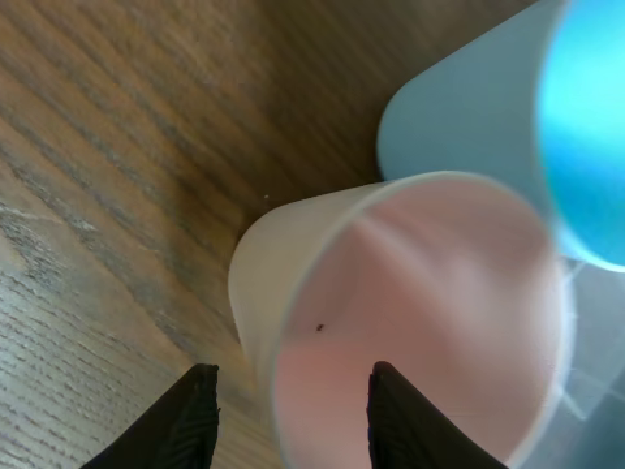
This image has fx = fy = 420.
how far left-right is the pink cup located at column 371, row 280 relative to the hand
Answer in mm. right 33 mm
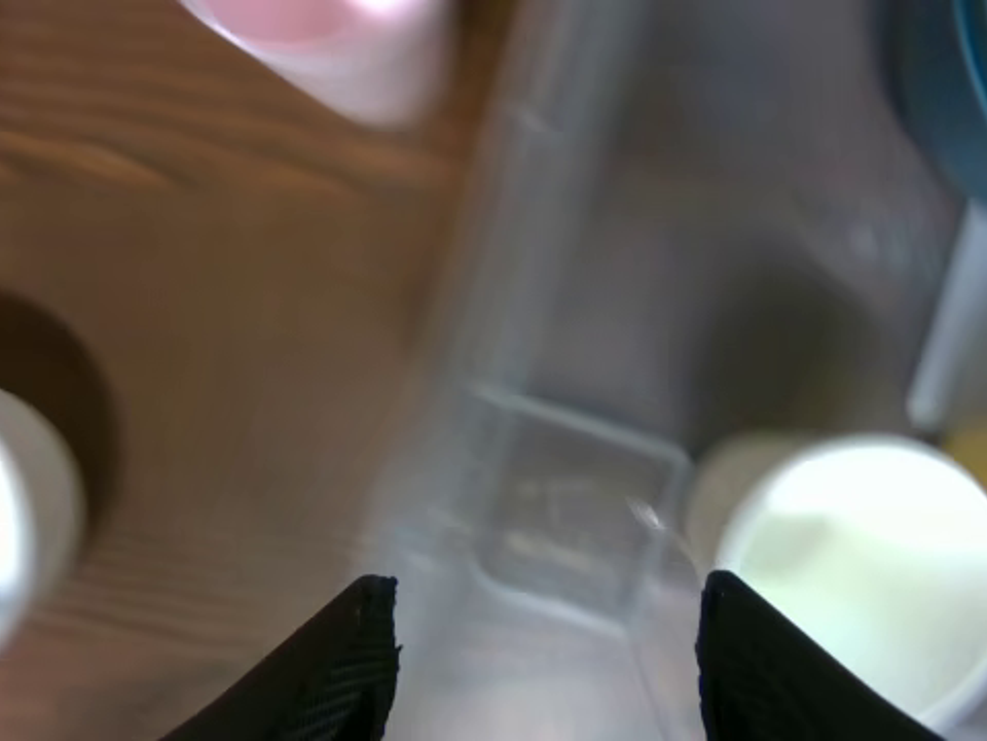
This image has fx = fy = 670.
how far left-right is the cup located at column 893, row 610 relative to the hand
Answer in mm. right 104 mm
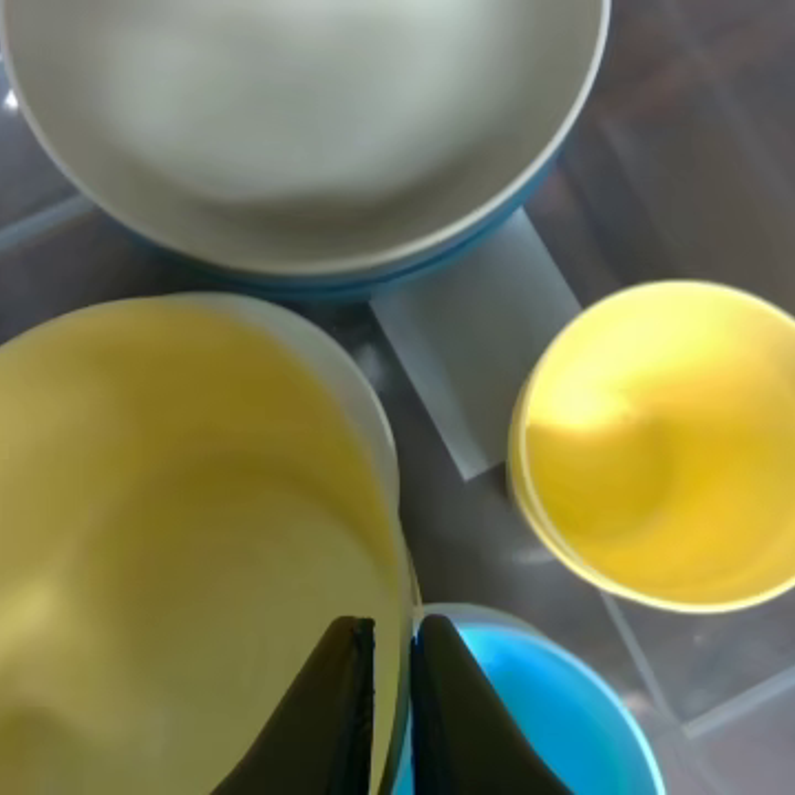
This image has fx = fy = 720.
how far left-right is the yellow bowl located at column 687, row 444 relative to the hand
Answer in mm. right 100 mm
